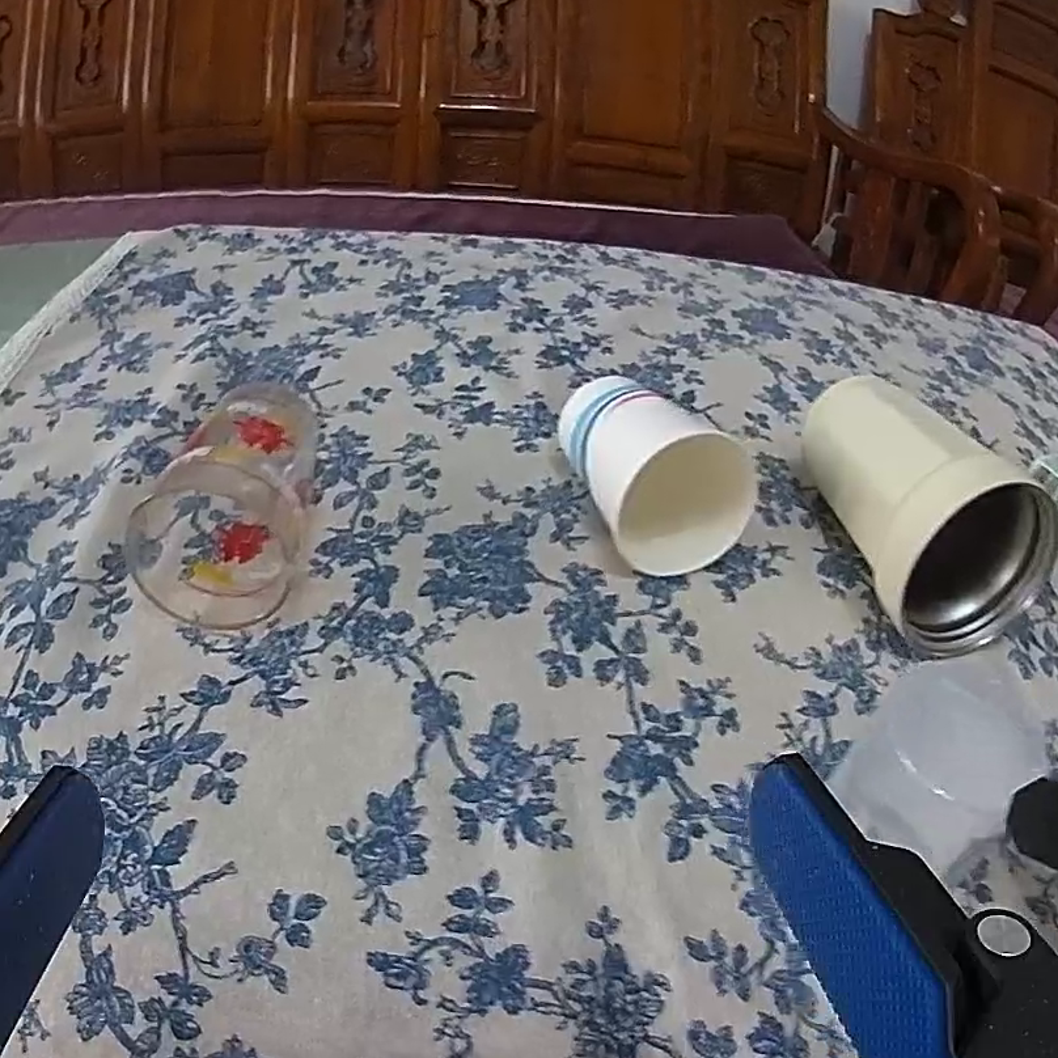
**Question:** Measure the width of the white paper cup at pixel (673, 487) from the image. Use m. Digits only.
**Answer:** 0.061

**Question:** How long is the white paper cup at pixel (673, 487) physically? Use m. Digits only.
**Answer:** 0.097

**Question:** what's the real distance the blue floral cloth at pixel (426, 1019) to the white paper cup at pixel (673, 487)
Use m. Digits only.
**Answer:** 0.230

